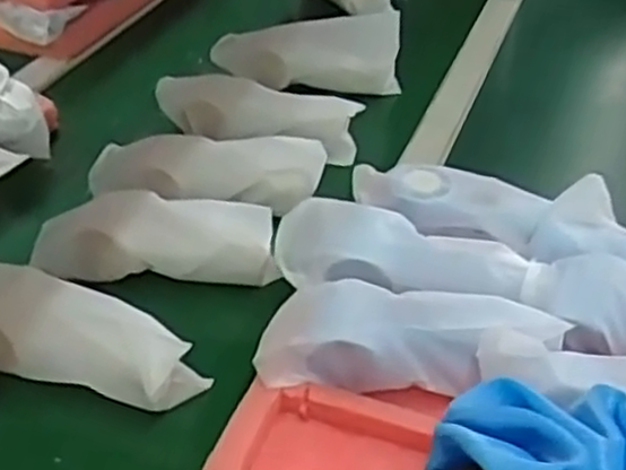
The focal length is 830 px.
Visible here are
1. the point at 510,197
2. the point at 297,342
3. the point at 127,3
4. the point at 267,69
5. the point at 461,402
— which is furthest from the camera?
the point at 127,3

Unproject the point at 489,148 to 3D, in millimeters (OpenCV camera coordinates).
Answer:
(260, -127, 1211)

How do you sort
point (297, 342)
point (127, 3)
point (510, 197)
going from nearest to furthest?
point (297, 342), point (510, 197), point (127, 3)

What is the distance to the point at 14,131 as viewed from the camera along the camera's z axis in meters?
0.748

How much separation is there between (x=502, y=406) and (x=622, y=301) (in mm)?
178

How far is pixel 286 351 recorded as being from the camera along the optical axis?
541 millimetres

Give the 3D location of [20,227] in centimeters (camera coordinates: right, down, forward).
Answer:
(-28.1, -0.7, 80.0)

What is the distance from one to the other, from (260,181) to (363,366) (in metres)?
0.229

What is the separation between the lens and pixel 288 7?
1.184 meters

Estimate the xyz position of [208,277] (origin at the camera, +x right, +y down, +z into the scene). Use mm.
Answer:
(-84, 34, 665)

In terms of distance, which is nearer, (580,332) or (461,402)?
(461,402)

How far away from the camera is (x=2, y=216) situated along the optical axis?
0.789m

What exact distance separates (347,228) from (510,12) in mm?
670

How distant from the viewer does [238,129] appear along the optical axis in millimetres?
804

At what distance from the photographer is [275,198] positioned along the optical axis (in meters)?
0.719

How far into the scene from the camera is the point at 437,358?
54.2cm

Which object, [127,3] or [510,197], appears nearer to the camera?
[510,197]

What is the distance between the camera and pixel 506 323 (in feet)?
1.740

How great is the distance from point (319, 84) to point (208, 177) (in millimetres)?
261

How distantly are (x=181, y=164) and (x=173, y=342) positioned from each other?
0.211m

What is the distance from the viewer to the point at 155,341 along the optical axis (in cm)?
54.0

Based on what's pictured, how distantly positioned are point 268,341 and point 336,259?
79 millimetres

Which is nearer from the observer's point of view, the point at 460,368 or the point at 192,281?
the point at 460,368
